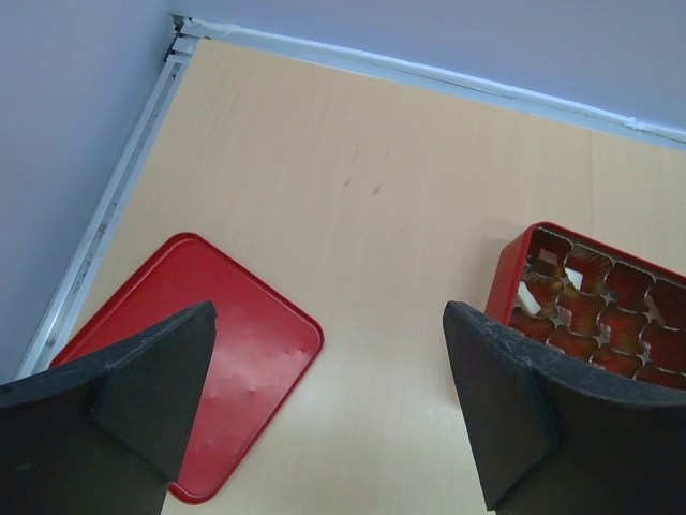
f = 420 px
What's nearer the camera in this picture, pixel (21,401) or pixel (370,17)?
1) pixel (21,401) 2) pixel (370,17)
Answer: 1
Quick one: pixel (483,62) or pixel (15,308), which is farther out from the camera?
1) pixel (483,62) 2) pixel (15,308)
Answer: 1
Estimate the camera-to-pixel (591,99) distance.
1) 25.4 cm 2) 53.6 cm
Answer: 2
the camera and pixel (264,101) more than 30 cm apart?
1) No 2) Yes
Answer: 2
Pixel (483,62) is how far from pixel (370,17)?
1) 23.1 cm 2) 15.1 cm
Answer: 2
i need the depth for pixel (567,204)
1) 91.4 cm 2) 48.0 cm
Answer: 2
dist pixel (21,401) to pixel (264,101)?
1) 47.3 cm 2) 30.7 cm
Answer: 1
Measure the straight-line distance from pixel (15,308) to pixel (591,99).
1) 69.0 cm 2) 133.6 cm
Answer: 1
